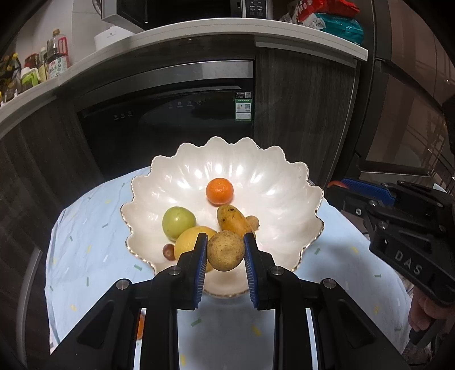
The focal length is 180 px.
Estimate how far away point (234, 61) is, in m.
0.34
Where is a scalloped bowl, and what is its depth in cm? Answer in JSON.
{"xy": [272, 189], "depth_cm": 30.1}
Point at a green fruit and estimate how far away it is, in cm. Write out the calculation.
Location: (177, 219)
Edges: (163, 231), (190, 211)
Apparent size = sqrt((190 - 163)^2 + (231 - 211)^2) = 34 px
Real size: about 4.5 cm
Depth = focal length * real size / apparent size = 180 * 4.5 / 34 = 23.8 cm
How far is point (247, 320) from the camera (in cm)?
16.7
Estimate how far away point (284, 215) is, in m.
0.26
